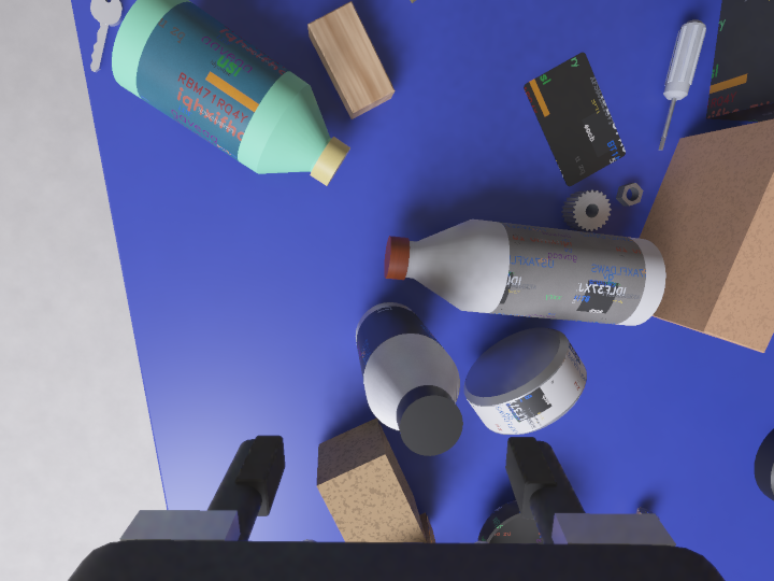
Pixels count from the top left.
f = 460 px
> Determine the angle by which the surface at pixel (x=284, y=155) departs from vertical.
41 degrees
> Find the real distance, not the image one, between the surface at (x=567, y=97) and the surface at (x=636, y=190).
0.09 metres
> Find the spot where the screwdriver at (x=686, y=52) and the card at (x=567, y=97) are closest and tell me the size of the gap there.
0.02 metres
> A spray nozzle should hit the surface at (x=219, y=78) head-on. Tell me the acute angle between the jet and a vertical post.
3 degrees
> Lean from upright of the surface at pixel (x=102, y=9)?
90 degrees
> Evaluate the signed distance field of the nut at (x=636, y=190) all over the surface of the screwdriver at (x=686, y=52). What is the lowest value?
0.03 metres
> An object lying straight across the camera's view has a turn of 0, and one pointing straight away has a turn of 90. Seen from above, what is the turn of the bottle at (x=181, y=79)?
33 degrees
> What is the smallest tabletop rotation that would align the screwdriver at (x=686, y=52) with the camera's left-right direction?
79 degrees
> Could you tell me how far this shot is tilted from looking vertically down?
12 degrees
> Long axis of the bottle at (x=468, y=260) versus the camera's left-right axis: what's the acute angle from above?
6 degrees
